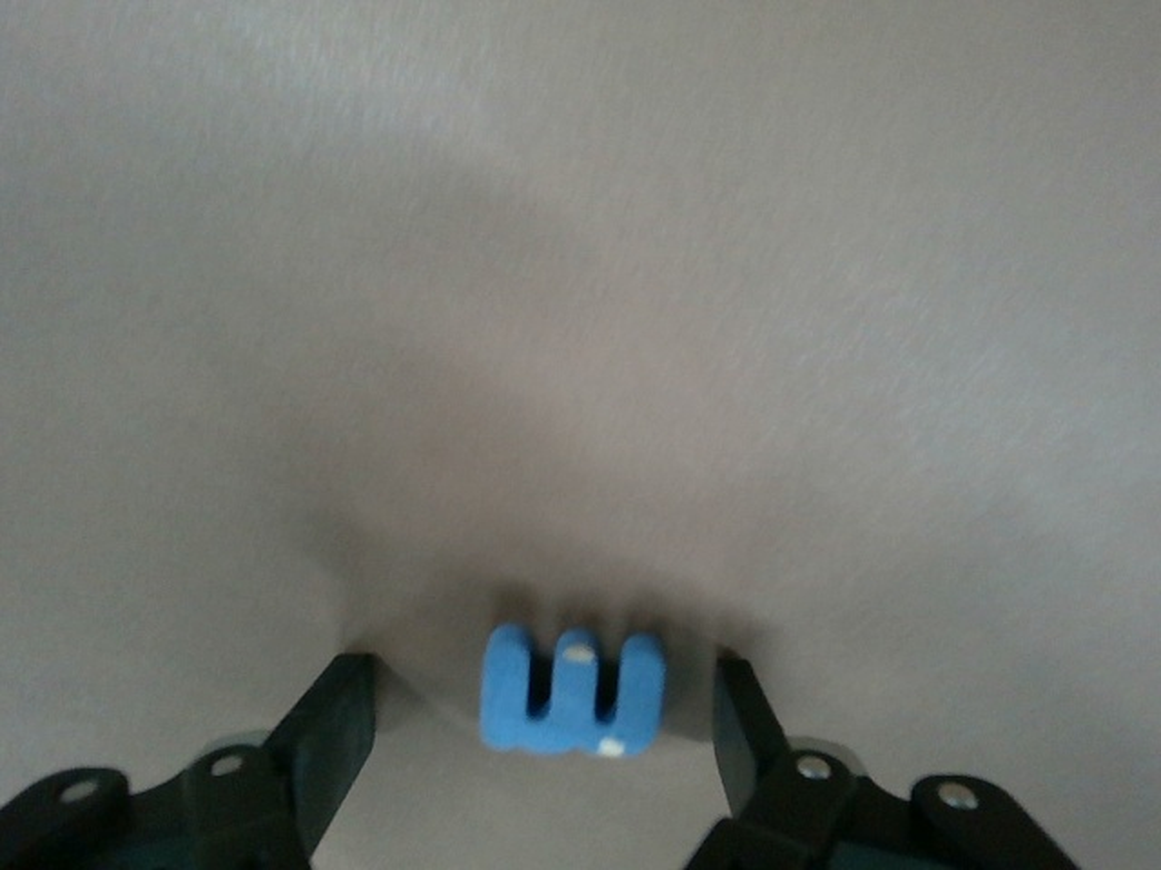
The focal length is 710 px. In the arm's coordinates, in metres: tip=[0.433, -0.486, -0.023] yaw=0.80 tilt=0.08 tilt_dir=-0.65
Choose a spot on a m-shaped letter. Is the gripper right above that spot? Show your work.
M-shaped letter: pixel (575, 691)
Where the gripper would land: (542, 708)
Error right in the image ≈ 0.008 m
Error up in the image ≈ 0.018 m
Image right, in the arm's axes = (cos(yaw), sin(yaw)) = (cos(0.80), sin(0.80)) = (0.697, 0.717)
Image up, in the arm's axes = (-sin(yaw), cos(yaw)) = (-0.717, 0.697)
Move = error right × image right + error up × image up = 0.008 × (0.697, 0.717) + 0.018 × (-0.717, 0.697) = (-0.007, 0.018) m
New position = tip + move = (0.433, -0.486) + (-0.007, 0.018) = (0.426, -0.468) m
Length of the move = √((-0.007)² + 0.018²) = 0.019 m
Lined up (within 0.02 m)? 0.019 < 0.02, so yes
